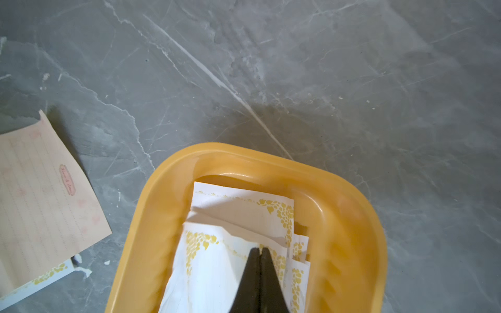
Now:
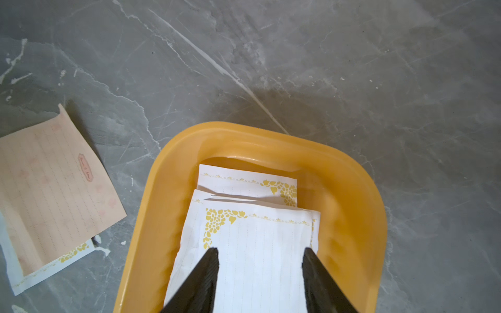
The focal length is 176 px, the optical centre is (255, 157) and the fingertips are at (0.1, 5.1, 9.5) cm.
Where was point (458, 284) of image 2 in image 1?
[449, 306]
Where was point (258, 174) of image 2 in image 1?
[255, 192]
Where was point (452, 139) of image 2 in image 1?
[444, 161]
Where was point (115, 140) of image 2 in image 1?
[102, 152]
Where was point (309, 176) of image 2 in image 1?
[306, 197]
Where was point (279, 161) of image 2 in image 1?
[276, 181]
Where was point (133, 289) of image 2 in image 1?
out of view
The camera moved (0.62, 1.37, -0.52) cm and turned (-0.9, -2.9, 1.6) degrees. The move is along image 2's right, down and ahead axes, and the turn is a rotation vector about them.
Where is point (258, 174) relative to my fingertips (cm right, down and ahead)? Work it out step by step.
Same point in image 1: (255, 192)
Lens distortion: small
Without the rotation = (255, 192) rotated by (0.9, 2.9, -1.6) degrees = (265, 189)
Disparity in y = 189 − 174 = 15 px
Pixels from centre = 189 − 157 = 32 px
Depth = (focal length × move down − pixels from centre × move ahead) / disparity = (176 × 1.37 − 32 × (-0.52)) / 15 = (241.12 − (-16.64)) / 15 = 257.76 / 15 = 17.2 cm
Right of the camera ≈ 0.3 cm
Down from the camera ≈ 1.5 cm
From the fingertips = (right, down, depth) − fingertips = (0.3, 1.5, 17.2) − (0.1, 5.1, 9.5) = (0.2, -3.6, 7.7) cm
Would the fingertips close on that exact spot? no
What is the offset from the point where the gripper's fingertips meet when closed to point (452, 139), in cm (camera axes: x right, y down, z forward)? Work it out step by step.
Same point in image 1: (444, 161)
Lens distortion: small, but non-square pixels can throw off triangulation
Depth by eye ≈ 18.2 cm
Right of the camera = (x − centre x) × depth / focal length = (452 − 255) × 18.2 / 176 = 20.4 cm
Down from the camera = (y − centre y) × depth / focal length = (139 − 157) × 18.2 / 176 = -1.9 cm
From the fingertips = (right, down, depth) − fingertips = (20.4, -1.9, 18.2) − (0.1, 5.1, 9.5) = (20.3, -7.0, 8.7) cm
Would the fingertips close on that exact spot? no
